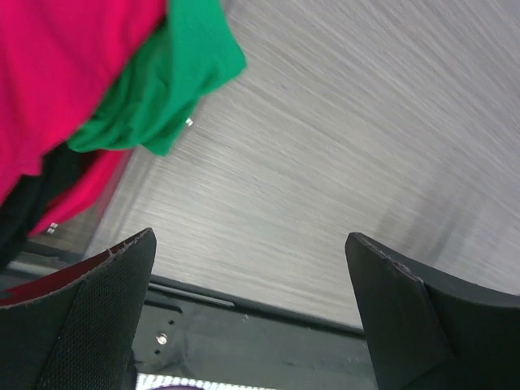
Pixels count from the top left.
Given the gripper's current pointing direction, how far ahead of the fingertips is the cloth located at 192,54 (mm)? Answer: Around 117 mm forward.
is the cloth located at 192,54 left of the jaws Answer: yes
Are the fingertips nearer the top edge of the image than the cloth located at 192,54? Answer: No.
